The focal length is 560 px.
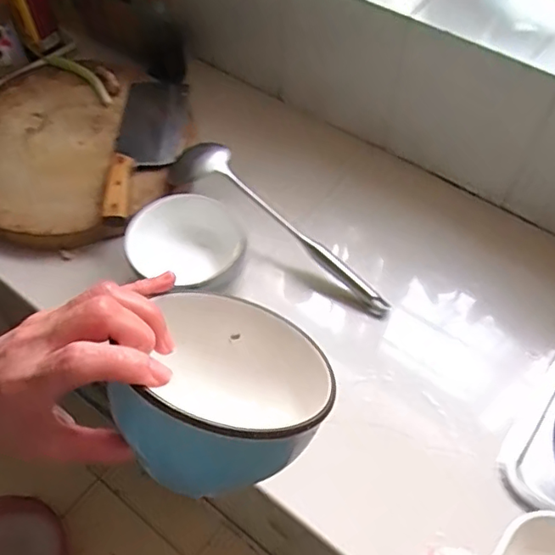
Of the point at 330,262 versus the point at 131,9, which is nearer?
the point at 330,262

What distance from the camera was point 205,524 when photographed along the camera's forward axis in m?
1.292

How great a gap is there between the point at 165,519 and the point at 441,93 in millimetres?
1090

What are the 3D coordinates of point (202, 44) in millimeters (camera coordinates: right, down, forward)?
(-139, -430, 1034)

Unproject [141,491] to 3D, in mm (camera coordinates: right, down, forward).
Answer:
(-324, 509, 1331)

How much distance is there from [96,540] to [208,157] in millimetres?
985

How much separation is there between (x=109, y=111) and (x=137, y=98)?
0.086 metres

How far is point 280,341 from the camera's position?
362 mm

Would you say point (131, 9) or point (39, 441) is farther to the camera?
point (131, 9)

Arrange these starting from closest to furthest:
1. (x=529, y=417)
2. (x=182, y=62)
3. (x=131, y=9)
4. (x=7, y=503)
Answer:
(x=529, y=417) < (x=131, y=9) < (x=182, y=62) < (x=7, y=503)

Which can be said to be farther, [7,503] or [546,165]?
[7,503]

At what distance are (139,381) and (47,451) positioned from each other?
84 mm

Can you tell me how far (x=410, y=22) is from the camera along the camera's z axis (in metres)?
0.731

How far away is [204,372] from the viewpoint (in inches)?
13.64

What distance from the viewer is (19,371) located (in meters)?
0.263

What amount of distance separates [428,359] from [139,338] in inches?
61.51

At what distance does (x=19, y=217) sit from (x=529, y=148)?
689mm

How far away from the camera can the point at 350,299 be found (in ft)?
2.355

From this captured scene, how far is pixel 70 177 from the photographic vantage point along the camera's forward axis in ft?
2.627

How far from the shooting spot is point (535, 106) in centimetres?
69.5

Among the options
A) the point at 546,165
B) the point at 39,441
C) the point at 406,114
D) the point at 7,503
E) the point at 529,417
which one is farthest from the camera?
the point at 7,503

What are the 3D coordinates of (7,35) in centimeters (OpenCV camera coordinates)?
(-45.3, -40.6, 93.8)

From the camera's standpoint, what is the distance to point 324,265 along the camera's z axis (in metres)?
0.718
